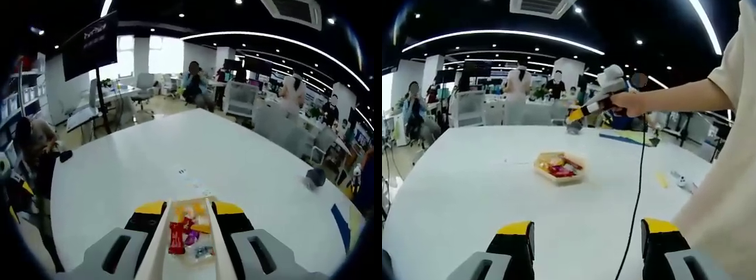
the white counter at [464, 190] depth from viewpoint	351 mm
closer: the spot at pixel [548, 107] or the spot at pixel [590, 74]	the spot at pixel [548, 107]
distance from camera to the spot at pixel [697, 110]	237 mm
